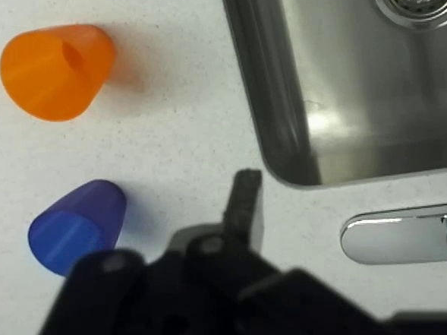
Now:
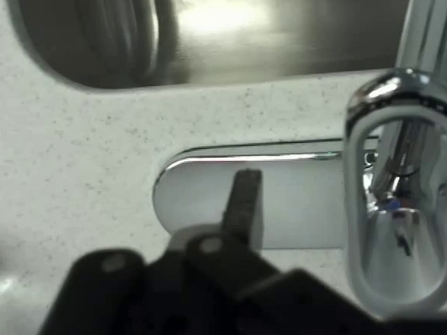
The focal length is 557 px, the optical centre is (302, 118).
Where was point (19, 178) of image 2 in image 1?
[265, 235]
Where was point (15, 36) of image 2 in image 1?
[265, 166]
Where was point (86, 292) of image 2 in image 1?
on the gripper
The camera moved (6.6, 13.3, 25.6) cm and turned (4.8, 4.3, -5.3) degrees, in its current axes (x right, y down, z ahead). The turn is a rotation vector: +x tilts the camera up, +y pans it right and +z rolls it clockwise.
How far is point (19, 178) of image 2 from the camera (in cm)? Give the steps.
Same point in image 1: (265, 235)
Lens distortion: small
Without the rotation = (265, 235) rotated by (-4.8, -4.3, 5.3) degrees = (208, 280)
Disparity in x = 208 − 19 = 189 px
Pixels from centre = 208 − 302 = -94 px
Depth = (focal length × move right − pixels from centre × move ahead) / disparity = (557 × 6.6 − (-94) × 25.6) / 189 = (3676.2 − (-2406.4)) / 189 = 6082.6 / 189 = 32.2 cm
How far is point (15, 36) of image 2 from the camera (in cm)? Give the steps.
Same point in image 1: (265, 166)
Lens distortion: small
Without the rotation = (265, 166) rotated by (-4.8, -4.3, 5.3) degrees = (216, 208)
Disparity in x = 216 − 15 = 201 px
Pixels from centre = 216 − 302 = -86 px
Depth = (focal length × move right − pixels from centre × move ahead) / disparity = (557 × 6.6 − (-86) × 25.6) / 201 = (3676.2 − (-2201.6)) / 201 = 5877.8 / 201 = 29.2 cm
